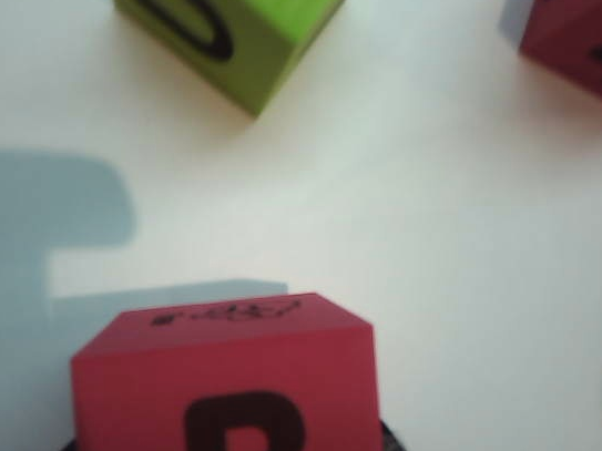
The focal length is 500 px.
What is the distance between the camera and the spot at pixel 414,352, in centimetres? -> ~15.9 centimetres
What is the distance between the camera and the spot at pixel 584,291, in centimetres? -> ~17.6 centimetres
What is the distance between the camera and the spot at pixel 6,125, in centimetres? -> ~13.3 centimetres
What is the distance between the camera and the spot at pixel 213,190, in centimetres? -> ~14.6 centimetres
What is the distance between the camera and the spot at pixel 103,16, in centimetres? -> ~14.1 centimetres
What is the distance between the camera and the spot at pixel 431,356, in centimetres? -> ~16.0 centimetres
